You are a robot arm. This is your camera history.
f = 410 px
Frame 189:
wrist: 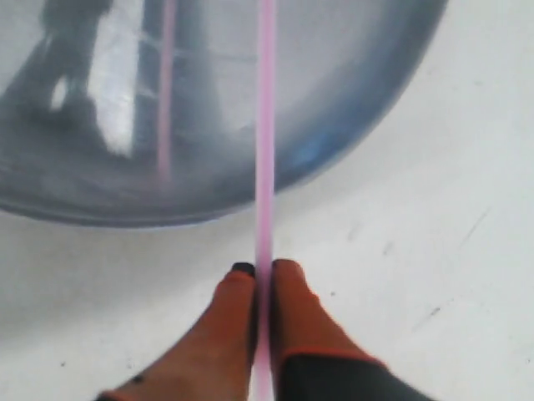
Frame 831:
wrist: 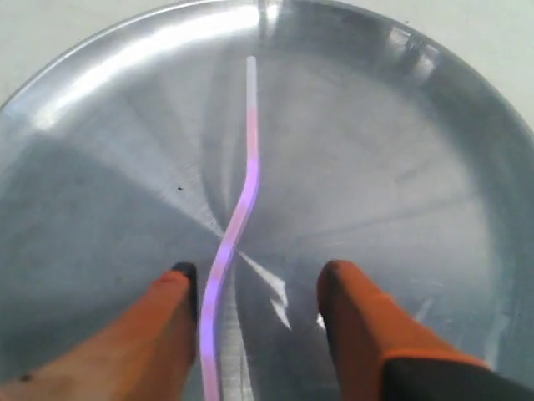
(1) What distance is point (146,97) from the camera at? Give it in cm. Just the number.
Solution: 20.0
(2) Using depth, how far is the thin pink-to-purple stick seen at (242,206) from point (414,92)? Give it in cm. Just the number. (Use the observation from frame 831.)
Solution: 9.1
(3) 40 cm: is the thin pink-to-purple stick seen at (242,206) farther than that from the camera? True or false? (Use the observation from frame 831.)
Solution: false
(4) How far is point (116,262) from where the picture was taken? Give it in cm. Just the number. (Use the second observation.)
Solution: 17.3
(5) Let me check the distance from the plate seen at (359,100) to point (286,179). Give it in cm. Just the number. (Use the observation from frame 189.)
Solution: 4.6
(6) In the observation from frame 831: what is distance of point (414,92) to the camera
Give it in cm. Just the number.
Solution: 18.4
